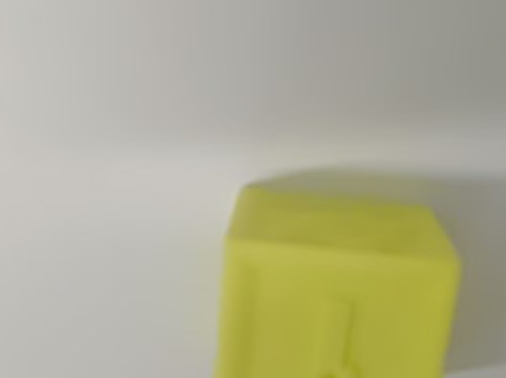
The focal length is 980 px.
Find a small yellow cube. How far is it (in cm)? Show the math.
Location: (338, 282)
Endpoints: (222, 318), (447, 341)
Apparent size = sqrt((447 - 222)^2 + (341 - 318)^2) = 226 px
Real size: about 5.3 cm
Distance = focal length * real size / apparent size = 980 * 5.3 / 226 = 23.0 cm
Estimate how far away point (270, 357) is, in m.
0.230
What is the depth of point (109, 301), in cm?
27.9
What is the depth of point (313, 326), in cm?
22.8
